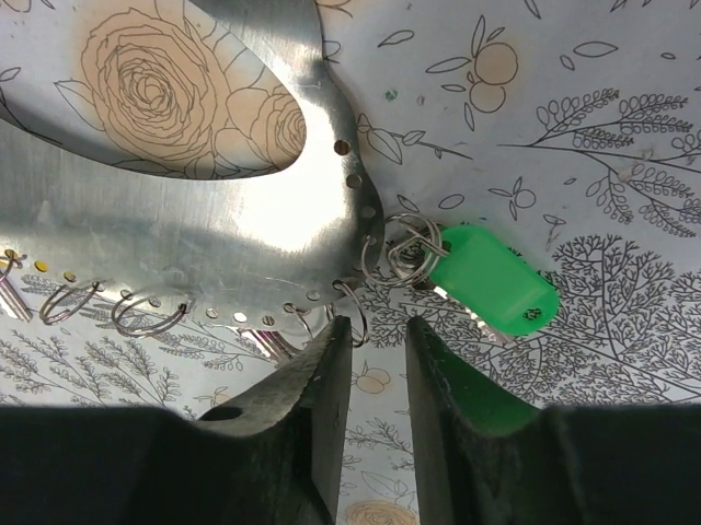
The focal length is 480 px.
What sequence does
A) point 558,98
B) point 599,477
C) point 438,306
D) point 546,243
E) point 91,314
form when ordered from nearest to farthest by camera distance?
point 599,477, point 558,98, point 546,243, point 438,306, point 91,314

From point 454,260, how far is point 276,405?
0.246 ft

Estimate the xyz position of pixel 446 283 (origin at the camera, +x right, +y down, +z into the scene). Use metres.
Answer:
(0.029, 0.006, 0.140)

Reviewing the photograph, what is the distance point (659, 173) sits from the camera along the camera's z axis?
117 mm

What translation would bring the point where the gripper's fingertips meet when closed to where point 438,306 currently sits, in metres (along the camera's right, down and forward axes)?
(0.020, -0.005, 0.006)

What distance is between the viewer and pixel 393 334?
6.51 inches

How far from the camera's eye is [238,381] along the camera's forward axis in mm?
195

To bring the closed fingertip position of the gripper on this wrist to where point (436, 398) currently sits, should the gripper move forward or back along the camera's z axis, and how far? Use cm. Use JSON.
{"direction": "back", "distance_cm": 6.6}

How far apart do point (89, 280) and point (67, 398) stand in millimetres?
86

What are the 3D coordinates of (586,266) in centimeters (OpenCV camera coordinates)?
(7.0, 0.1, 13.6)

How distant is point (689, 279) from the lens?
0.433ft

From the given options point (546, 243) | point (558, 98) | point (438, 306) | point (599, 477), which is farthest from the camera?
point (438, 306)

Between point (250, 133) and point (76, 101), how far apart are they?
0.165ft

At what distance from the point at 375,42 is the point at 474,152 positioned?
37 mm

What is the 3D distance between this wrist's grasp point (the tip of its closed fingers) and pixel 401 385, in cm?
4.2

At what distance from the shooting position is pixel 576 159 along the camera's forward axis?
0.119m

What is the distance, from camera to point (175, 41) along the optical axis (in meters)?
0.122

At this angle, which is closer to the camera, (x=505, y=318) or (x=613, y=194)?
(x=613, y=194)

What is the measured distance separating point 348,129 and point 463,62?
0.108 feet

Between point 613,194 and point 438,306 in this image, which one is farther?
point 438,306

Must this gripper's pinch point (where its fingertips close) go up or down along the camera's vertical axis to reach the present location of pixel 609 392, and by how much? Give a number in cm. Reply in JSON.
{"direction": "down", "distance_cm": 2.7}

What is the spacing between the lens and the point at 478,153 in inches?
4.85

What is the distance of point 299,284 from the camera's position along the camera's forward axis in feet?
0.518

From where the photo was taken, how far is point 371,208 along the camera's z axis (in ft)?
0.442

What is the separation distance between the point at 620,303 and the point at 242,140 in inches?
4.84

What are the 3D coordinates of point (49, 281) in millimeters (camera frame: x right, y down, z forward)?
(-110, 7, 179)

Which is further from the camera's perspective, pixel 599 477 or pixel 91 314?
pixel 91 314
